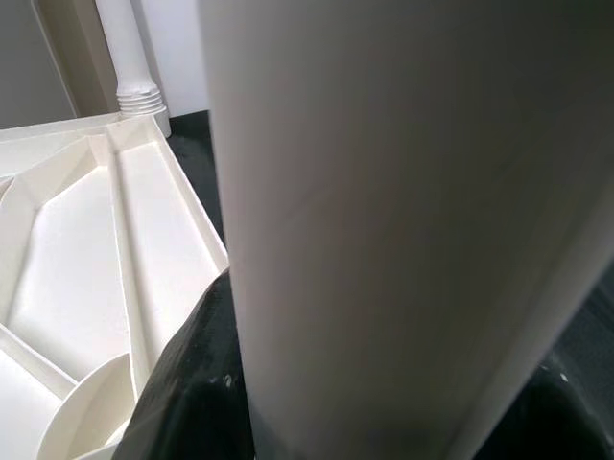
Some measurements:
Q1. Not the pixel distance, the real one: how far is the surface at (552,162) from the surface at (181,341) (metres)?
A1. approx 0.059 m

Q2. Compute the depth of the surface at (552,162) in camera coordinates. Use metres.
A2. About 0.045 m.

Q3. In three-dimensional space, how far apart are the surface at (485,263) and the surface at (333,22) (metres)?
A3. Somewhere around 0.035 m.

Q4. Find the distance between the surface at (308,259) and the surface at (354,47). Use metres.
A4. I'd say 0.027 m.

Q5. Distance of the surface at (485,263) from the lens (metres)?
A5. 0.050 m from the camera.

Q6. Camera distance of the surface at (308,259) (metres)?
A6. 0.053 m or so.

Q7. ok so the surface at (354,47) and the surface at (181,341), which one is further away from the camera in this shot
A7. That's the surface at (181,341).

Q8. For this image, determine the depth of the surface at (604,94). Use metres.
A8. About 0.042 m.

